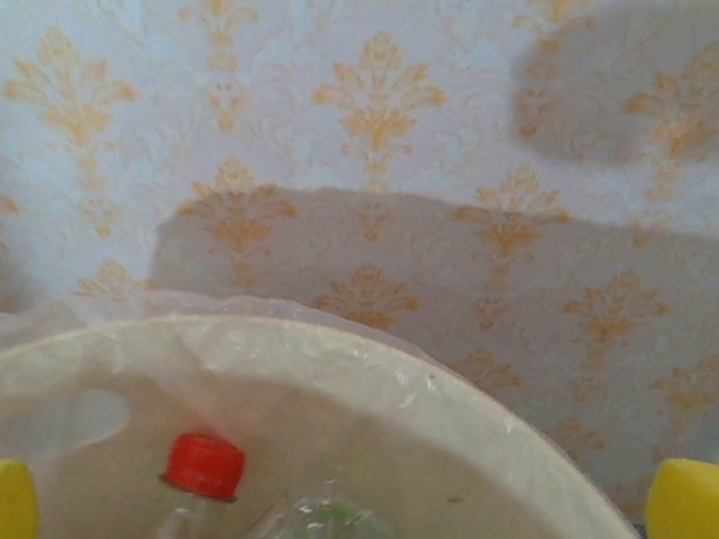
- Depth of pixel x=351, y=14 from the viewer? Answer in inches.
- Around 10.1 inches.
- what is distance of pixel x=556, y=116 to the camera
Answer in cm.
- It's roughly 28.4 centimetres from the lens.
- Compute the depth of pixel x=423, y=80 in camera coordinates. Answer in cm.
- The depth is 27.4 centimetres.
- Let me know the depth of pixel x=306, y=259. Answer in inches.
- Estimated at 13.1 inches.
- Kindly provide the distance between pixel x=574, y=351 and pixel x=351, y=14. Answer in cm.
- roughly 23.9 centimetres
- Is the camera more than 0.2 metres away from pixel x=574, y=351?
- Yes.
